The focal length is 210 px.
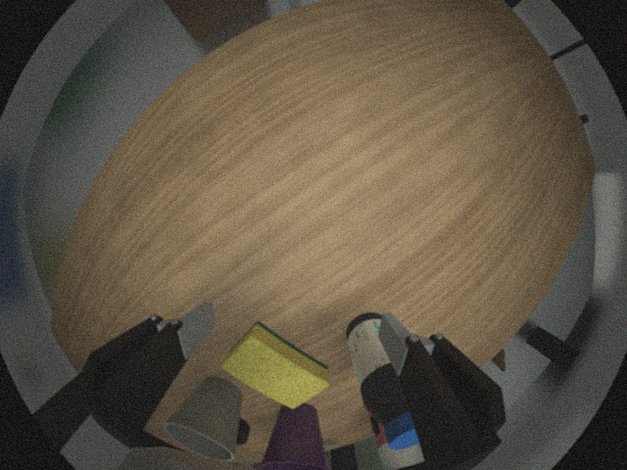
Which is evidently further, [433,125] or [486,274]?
[486,274]

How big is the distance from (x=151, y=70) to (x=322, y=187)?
2073mm

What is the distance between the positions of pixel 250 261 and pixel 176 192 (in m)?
0.107

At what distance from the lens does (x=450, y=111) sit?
6.64 inches

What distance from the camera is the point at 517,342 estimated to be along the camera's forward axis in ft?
4.276

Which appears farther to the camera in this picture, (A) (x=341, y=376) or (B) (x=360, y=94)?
(A) (x=341, y=376)

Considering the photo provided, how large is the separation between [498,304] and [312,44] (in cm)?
40.3

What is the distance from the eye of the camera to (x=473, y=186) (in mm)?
179

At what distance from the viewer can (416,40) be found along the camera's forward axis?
15.5 centimetres

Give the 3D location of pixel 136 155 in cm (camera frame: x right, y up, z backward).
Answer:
(-21.2, 9.6, -17.2)

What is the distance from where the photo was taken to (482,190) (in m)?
0.180

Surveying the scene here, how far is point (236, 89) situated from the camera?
0.545 feet

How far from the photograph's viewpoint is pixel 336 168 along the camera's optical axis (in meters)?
0.178

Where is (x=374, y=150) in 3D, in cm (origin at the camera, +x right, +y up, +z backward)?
(5.7, 7.8, -17.6)

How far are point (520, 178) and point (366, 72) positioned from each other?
9.78 inches

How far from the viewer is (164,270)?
18.9cm

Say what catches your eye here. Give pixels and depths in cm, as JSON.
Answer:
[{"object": "sponge", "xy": [275, 367], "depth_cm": 16.9}, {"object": "bottle", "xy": [379, 382], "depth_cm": 10.5}, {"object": "coin", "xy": [329, 442], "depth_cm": 22.6}, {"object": "cup", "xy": [296, 441], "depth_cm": 14.4}]
